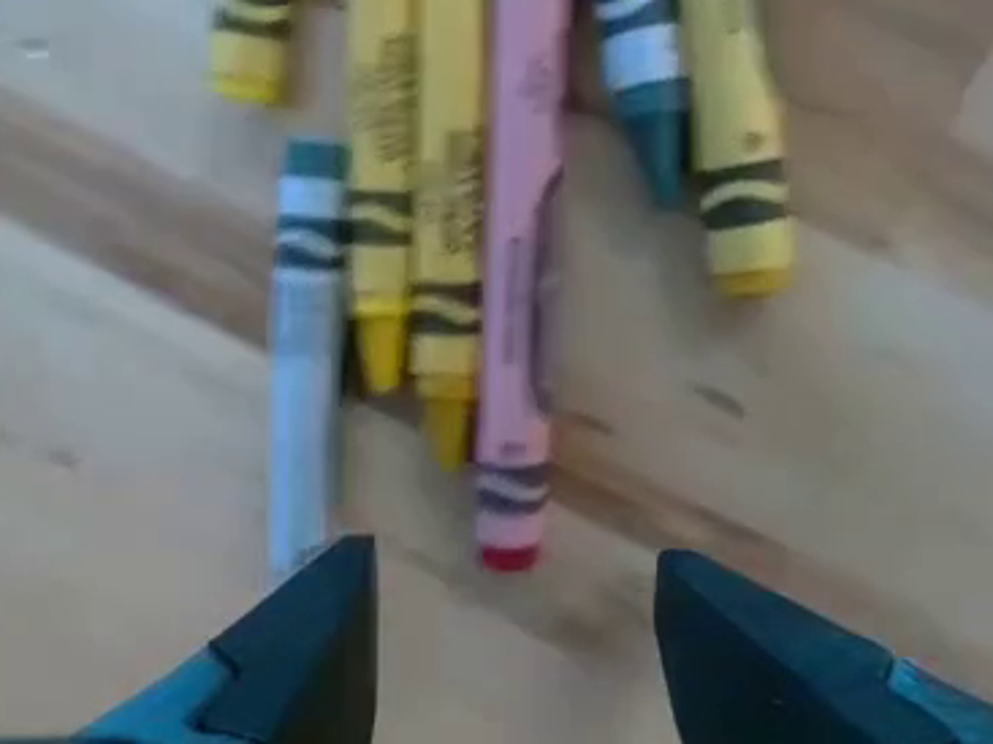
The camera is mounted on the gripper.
Q1. Would the yellow crayon @ (739, 115) be left of centre in a horizontally flipped copy of this image?
A1. yes

Q2. Would sliding the pink-red crayon @ (522, 433) leftward in the image start closing the horizontal gap to the yellow crayon @ (739, 115)?
A2. no

